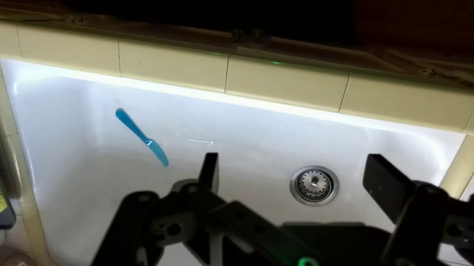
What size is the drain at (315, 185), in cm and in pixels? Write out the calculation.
Actual span ≈ 11.1 cm
Edge pixels: (289, 185), (339, 185)
Span in the image = 339 - 289 = 50 px
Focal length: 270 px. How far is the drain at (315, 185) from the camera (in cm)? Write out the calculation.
Depth = focal length * actual span / span in the image = 270 * 11.1 / 50 = 59.9 cm
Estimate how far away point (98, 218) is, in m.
0.72
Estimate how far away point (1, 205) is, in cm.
46.4
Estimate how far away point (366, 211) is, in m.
0.62
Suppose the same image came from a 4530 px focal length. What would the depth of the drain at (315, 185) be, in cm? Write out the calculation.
Depth = focal length * actual span / span in the image = 4530 * 11.1 / 50 = 1005.7 cm
